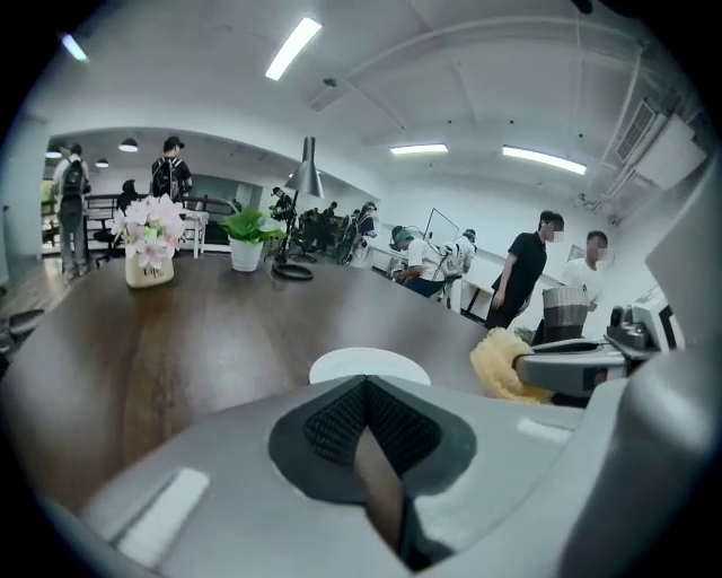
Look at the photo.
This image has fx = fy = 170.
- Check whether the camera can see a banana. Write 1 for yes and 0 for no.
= 0
- Please tell me the depth of the scrubber as seen from the camera. (in m) Just the number.
= 0.121
- Find the real distance, not the image one, between point column 491, row 255 and point column 429, row 408. (in m) Just the number.
= 3.917
- Next: point column 234, row 190 or the plate, which is closer to the camera?
= plate
